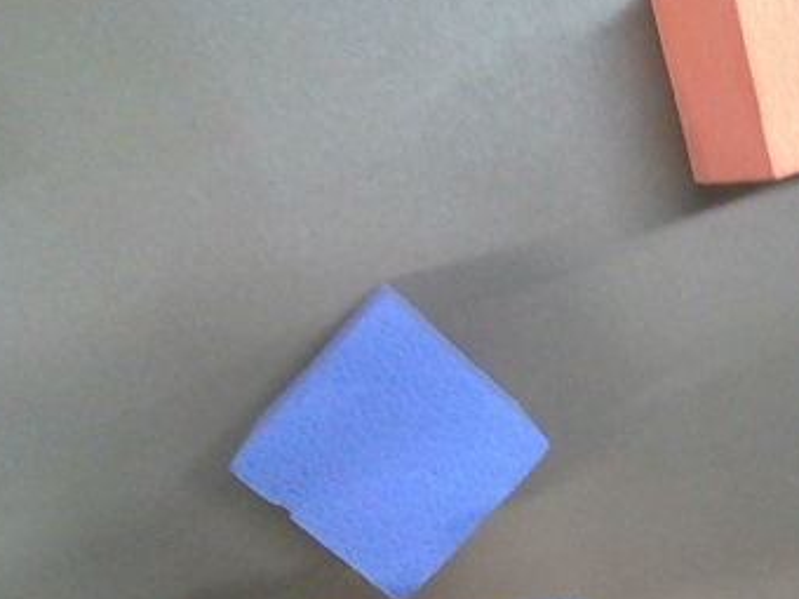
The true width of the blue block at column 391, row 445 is 0.060 meters.
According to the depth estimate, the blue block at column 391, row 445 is 0.234 meters from the camera.
